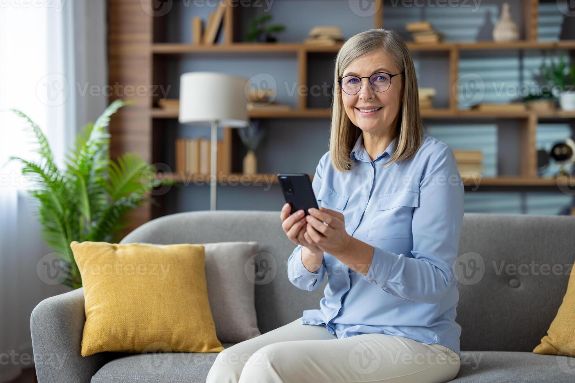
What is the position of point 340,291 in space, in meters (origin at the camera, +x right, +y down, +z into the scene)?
(0.15, 0.27, 1.49)

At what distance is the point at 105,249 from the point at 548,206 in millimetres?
3080

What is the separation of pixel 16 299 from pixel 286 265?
168cm

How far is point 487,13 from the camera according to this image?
3.79m

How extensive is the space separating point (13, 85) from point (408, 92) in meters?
2.31

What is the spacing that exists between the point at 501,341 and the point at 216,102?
2.08 meters

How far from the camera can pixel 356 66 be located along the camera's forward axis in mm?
1478

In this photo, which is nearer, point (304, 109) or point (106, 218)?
point (106, 218)

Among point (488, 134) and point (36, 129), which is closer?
point (36, 129)

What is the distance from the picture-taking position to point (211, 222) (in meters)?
2.16

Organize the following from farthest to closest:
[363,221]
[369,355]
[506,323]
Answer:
1. [506,323]
2. [363,221]
3. [369,355]

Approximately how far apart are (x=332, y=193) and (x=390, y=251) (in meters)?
0.28

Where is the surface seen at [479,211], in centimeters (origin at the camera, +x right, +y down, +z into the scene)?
(134, 14, 380)

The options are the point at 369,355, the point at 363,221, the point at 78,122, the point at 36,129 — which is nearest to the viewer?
the point at 369,355

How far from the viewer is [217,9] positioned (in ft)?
12.6

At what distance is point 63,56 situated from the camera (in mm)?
3293

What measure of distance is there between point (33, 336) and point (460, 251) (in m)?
1.44

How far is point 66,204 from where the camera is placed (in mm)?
2840

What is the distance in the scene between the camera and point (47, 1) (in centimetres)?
318

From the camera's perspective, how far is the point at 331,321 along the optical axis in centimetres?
150

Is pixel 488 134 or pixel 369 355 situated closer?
pixel 369 355

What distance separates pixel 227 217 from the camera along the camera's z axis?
2.17 meters

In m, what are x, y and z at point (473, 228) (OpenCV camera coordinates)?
(0.68, 0.13, 1.98)
